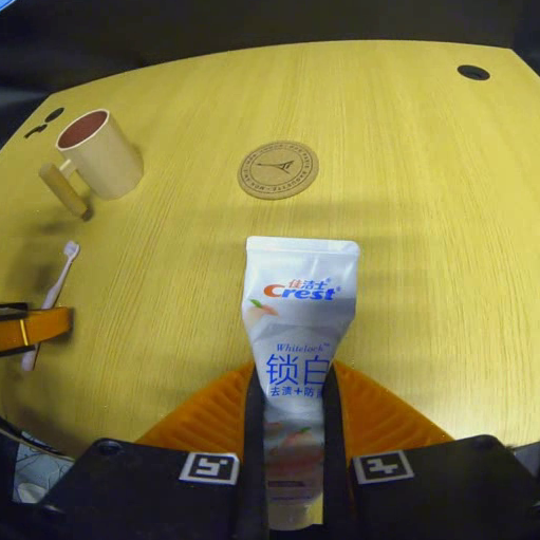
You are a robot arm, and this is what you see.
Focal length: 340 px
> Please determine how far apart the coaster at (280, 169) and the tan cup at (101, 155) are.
21.0 cm
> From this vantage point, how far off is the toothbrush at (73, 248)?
35.1 cm
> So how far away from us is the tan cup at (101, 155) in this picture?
34.9 cm
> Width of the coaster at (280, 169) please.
9.2 cm
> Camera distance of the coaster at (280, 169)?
38.2 cm
